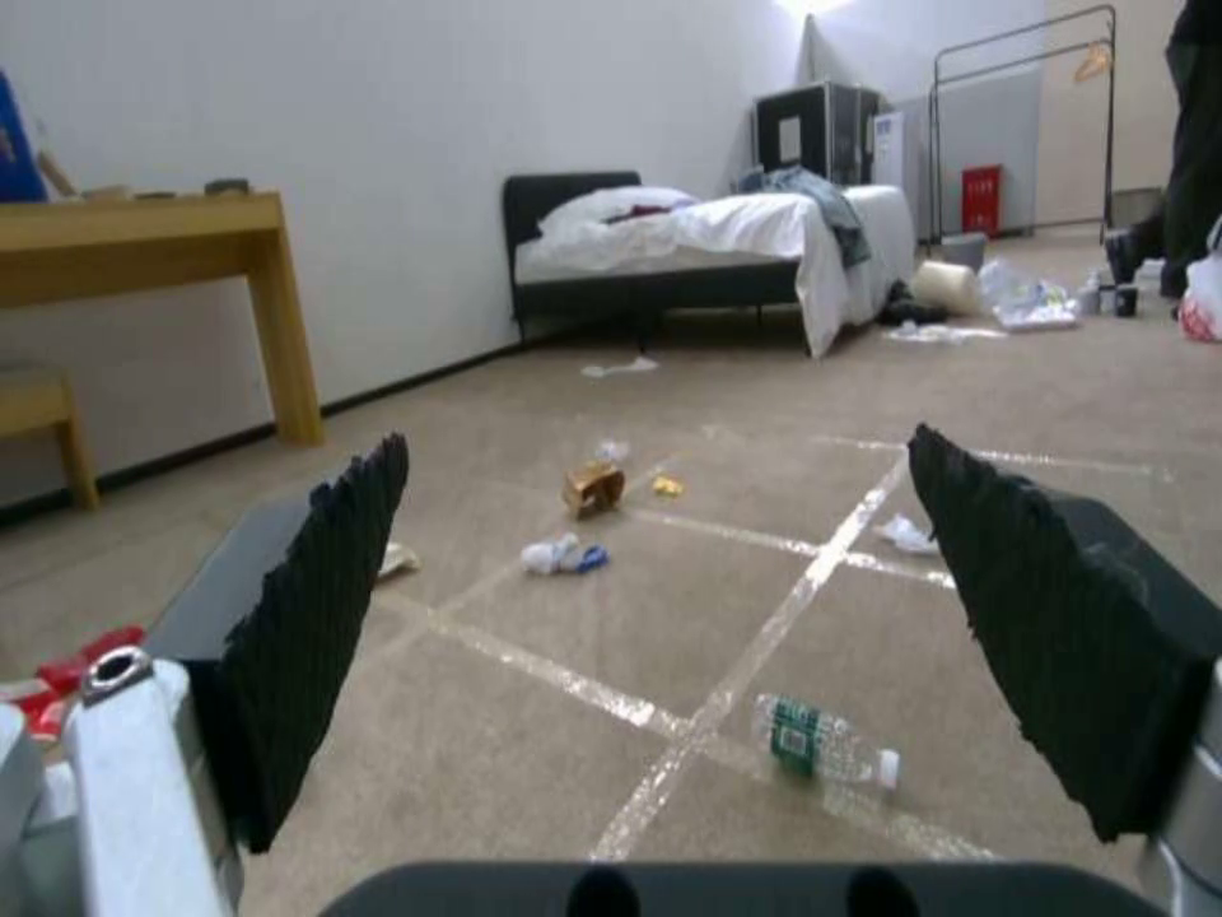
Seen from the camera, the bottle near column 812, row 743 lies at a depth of 76.2 centimeters.
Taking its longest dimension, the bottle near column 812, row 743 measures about 20.1 centimeters.
